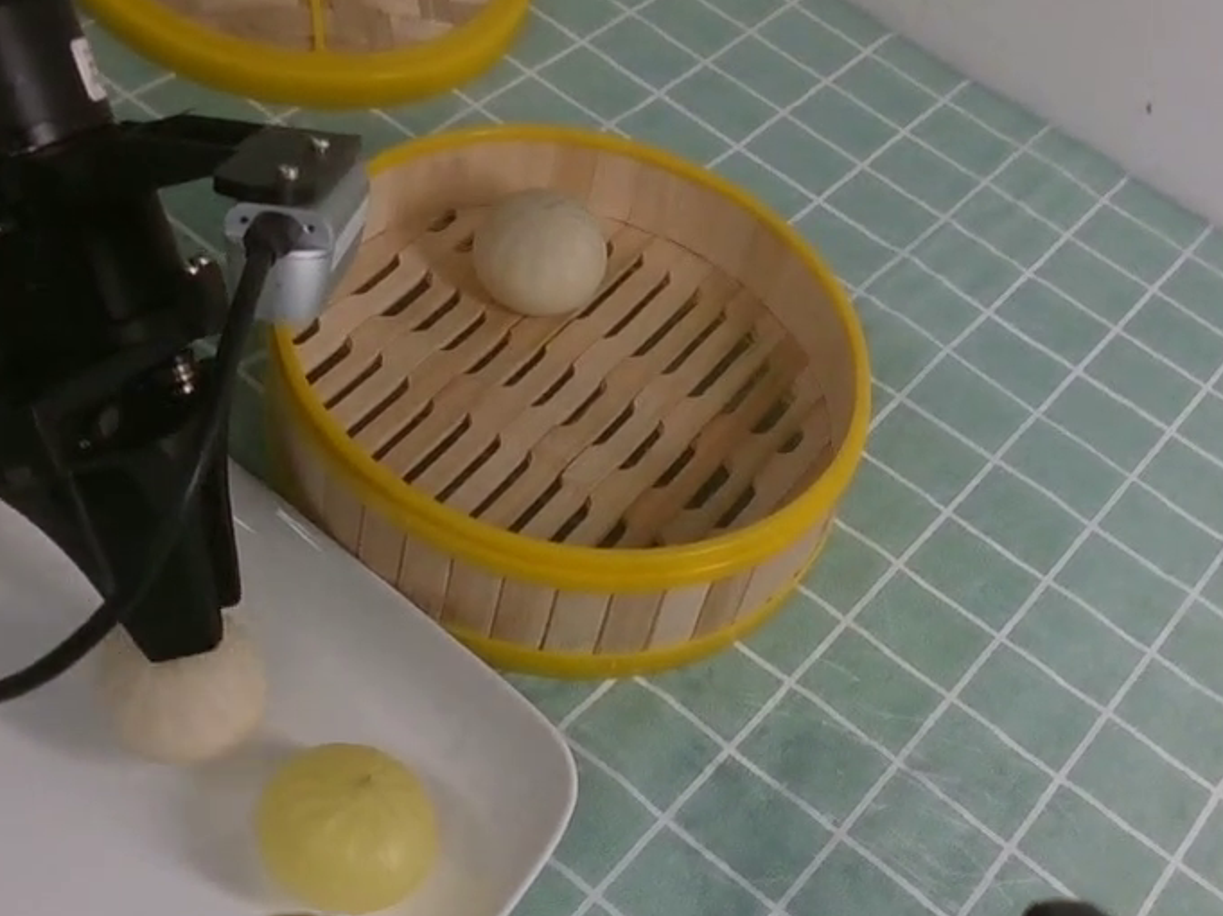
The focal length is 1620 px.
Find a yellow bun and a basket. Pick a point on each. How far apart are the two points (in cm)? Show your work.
Yellow bun: pixel (351, 843), depth ≈ 48.5 cm
Basket: pixel (582, 469), depth ≈ 61.3 cm
Gap across the image ≈ 13.9 cm
Depth gap = 61.3 - 48.5 = 12.8 cm
Total distance = √(gap across the image² + depth gap²) = √(13.9² + 12.8²) = 18.9 cm
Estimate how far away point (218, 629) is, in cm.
47.9
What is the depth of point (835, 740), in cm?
59.2
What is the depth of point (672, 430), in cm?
63.3
